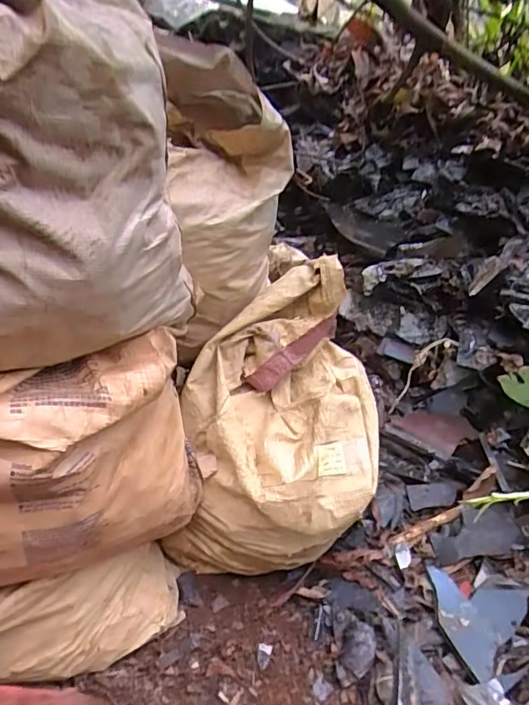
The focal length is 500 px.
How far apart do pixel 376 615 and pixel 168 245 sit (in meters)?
0.610

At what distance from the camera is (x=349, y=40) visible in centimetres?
121.1

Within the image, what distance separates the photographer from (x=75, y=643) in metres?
0.623

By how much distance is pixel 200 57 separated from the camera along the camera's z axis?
27.65 inches

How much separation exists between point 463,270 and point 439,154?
279 mm

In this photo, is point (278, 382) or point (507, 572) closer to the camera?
point (278, 382)

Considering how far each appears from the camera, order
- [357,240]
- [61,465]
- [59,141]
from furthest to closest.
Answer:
[357,240]
[61,465]
[59,141]

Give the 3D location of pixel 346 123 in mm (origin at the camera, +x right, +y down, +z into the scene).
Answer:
(178, -493, 1087)

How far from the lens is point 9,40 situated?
0.325 meters

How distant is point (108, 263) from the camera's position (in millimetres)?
445

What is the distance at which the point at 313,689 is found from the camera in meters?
0.697

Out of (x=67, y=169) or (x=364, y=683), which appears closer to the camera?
(x=67, y=169)

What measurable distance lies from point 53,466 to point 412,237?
857 millimetres

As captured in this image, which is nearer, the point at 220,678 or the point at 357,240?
the point at 220,678

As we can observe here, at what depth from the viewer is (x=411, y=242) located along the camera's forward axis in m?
1.054

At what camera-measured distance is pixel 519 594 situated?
779 millimetres

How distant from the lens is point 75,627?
2.015 ft

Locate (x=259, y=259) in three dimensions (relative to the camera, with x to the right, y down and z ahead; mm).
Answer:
(-8, -142, 775)

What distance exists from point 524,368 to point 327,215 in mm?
591

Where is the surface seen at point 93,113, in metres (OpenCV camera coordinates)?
(-0.132, -0.184, 0.389)

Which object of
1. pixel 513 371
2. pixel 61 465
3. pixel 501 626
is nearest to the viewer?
pixel 61 465

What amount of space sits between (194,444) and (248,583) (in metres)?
0.268

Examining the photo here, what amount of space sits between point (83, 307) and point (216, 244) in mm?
281
